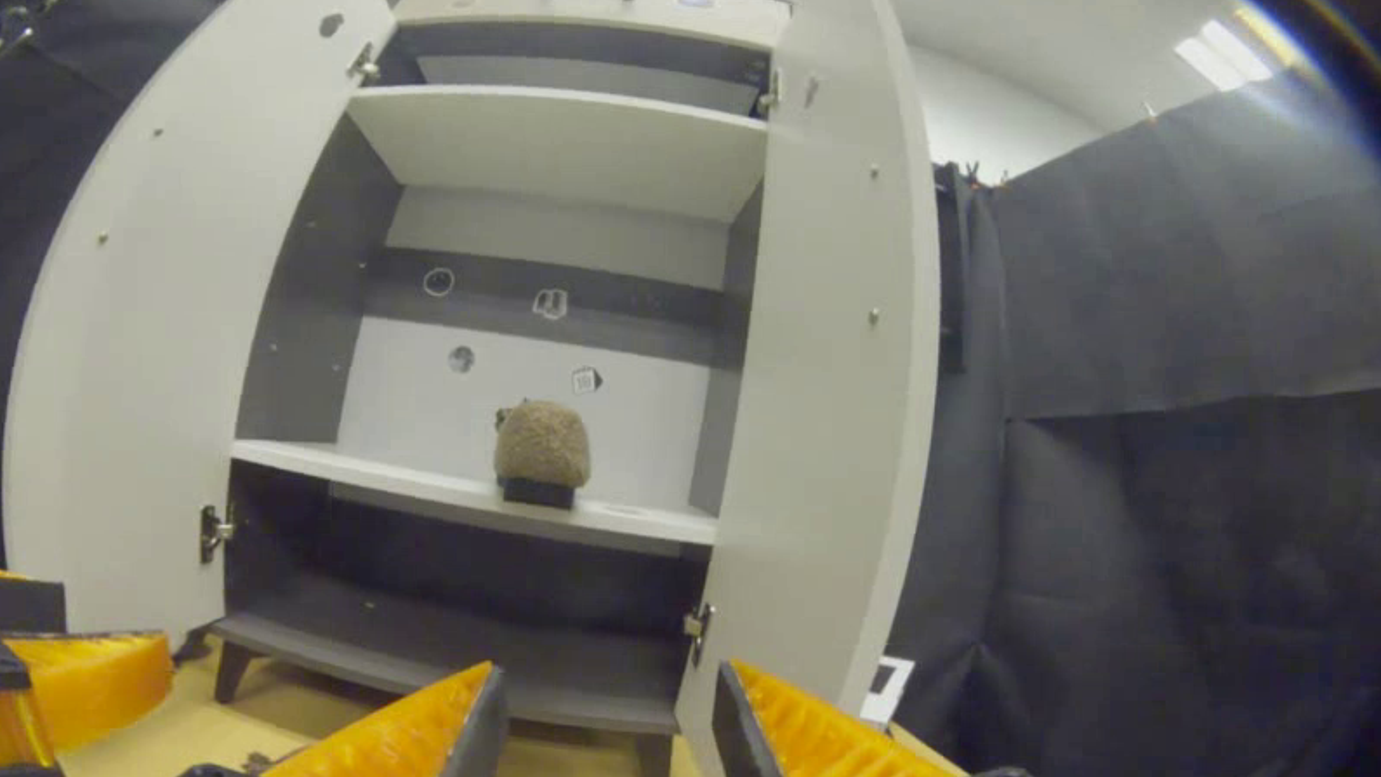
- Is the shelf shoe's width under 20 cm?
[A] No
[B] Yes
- B
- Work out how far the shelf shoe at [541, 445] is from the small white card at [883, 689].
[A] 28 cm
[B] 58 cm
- B
